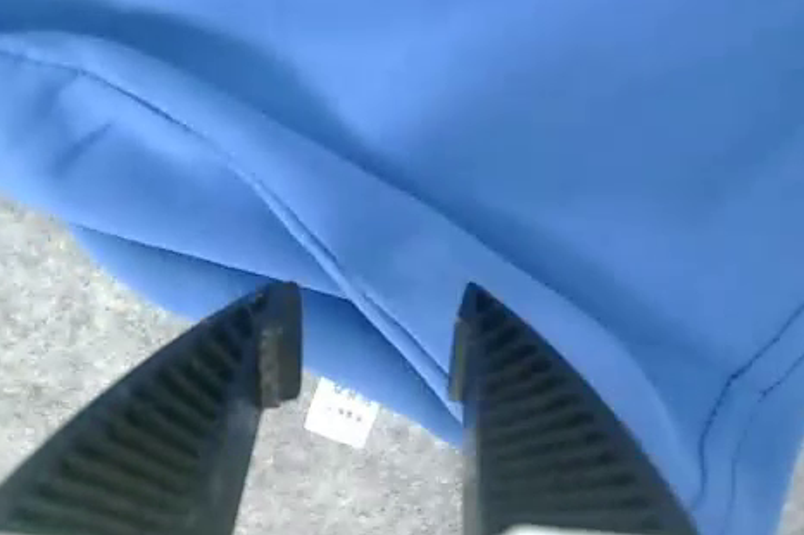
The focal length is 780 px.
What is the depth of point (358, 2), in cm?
14.3
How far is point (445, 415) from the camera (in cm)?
18.5
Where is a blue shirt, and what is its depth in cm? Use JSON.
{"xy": [358, 25], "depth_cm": 14.5}
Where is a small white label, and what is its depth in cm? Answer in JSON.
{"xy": [344, 415], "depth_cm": 19.2}
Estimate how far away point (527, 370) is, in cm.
10.7
